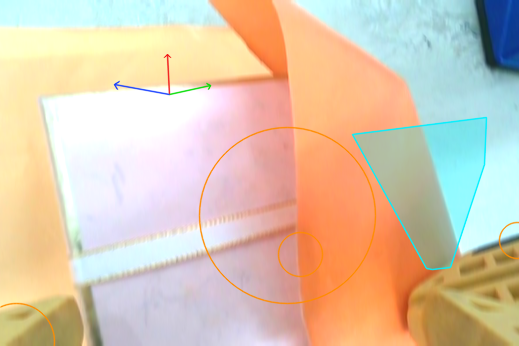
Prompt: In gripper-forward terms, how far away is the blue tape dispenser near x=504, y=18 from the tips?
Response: 0.256m

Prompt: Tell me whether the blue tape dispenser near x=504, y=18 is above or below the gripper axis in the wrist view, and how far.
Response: 0.070m up

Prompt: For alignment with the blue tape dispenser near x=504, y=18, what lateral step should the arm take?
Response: 0.220m to the right

